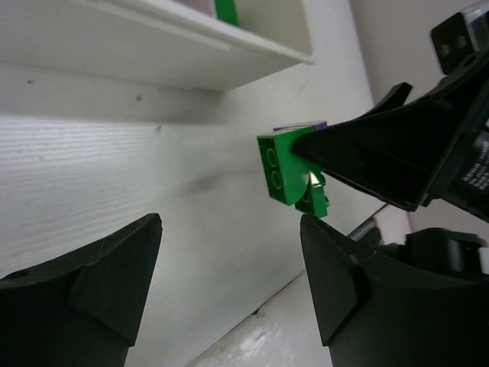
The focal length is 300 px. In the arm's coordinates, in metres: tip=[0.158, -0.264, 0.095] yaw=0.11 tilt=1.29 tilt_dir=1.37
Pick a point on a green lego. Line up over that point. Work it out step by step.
Green lego: at (296, 180)
Spot straight below the gripper: (142, 235)
Gap right in the image ≈ 0.056 m
Gap up in the image ≈ 0.033 m
Image right, in the arm's axes = (cos(yaw), sin(yaw)) = (cos(0.11), sin(0.11)) = (0.994, 0.110)
Image up, in the arm's axes = (-sin(yaw), cos(yaw)) = (-0.110, 0.994)
Move = gap right × image right + gap up × image up = 0.056 × (0.994, 0.110) + 0.033 × (-0.110, 0.994) = (0.052, 0.039) m
Goal = tip + move = (0.158, -0.264) + (0.052, 0.039) = (0.210, -0.225) m
Distance to move = √(0.052² + 0.039²) = 0.065 m
Lined up to begin with (within 0.02 m)? 0.065 ≥ 0.02, so no
